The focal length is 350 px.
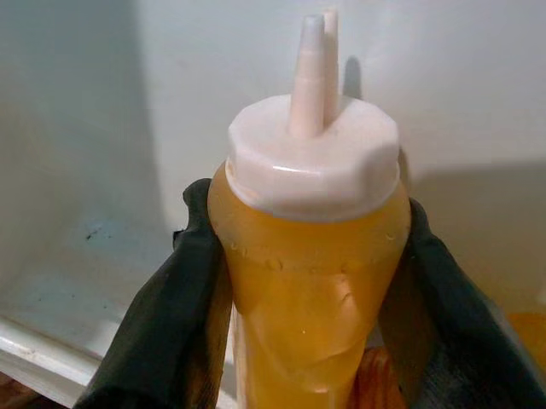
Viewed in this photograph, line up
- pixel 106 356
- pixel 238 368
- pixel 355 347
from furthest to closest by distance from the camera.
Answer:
1. pixel 238 368
2. pixel 355 347
3. pixel 106 356

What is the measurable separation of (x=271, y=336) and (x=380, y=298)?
0.03 meters

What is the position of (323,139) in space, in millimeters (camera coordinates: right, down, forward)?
(9, -11, 63)

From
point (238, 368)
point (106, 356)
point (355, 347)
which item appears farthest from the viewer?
point (238, 368)

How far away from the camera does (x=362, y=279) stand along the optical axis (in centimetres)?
6.5

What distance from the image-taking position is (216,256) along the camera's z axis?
6.5 cm

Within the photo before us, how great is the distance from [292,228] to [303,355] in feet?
0.12

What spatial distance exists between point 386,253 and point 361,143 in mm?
21

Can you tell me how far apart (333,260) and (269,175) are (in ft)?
0.06

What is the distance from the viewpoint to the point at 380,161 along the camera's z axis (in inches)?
2.49

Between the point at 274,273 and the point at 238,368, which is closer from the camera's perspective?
the point at 274,273

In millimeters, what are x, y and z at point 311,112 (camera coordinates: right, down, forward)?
(7, -16, 63)

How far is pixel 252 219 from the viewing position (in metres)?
0.07

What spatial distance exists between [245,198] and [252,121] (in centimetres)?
1.6

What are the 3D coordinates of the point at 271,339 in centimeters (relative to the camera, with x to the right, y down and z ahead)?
(-0.1, 3.2, 7.7)

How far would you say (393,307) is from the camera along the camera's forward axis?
0.08 metres

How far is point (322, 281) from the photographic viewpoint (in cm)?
6.3

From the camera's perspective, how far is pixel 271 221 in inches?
2.51

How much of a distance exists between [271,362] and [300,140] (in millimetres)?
56

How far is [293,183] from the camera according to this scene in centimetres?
5.9

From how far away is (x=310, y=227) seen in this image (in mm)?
62
